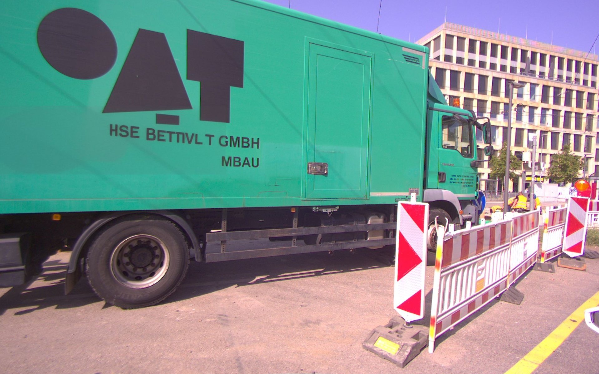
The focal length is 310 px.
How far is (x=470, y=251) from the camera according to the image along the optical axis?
3.15 meters

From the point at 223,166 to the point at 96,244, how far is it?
1.54 meters

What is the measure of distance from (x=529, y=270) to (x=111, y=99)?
7242 millimetres

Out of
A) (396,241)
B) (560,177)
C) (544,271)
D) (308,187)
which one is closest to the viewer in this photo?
(396,241)

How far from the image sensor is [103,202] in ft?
10.4

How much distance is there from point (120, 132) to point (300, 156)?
2.11 meters

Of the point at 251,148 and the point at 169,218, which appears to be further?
the point at 251,148

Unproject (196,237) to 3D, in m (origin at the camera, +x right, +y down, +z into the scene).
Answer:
(-1.46, 0.64, 4.28)

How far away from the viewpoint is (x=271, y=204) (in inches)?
157

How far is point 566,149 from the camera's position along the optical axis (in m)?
45.7

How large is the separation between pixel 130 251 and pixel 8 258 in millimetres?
1042

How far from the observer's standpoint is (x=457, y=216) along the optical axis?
18.5 feet

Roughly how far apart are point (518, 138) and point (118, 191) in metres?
62.5

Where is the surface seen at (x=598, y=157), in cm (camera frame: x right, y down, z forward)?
(7055, -734, 7309)

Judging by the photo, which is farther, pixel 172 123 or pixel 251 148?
pixel 251 148

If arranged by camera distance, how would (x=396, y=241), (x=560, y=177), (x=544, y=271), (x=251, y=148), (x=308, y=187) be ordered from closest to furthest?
(x=396, y=241)
(x=251, y=148)
(x=308, y=187)
(x=544, y=271)
(x=560, y=177)

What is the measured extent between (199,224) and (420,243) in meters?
2.92

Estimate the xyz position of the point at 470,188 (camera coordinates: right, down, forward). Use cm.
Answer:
(330, -1, 603)

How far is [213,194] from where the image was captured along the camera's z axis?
3.69 m

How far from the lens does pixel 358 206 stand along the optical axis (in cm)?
461

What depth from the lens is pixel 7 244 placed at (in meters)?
3.07

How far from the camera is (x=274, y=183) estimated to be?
4.03 meters

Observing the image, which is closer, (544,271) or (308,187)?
(308,187)
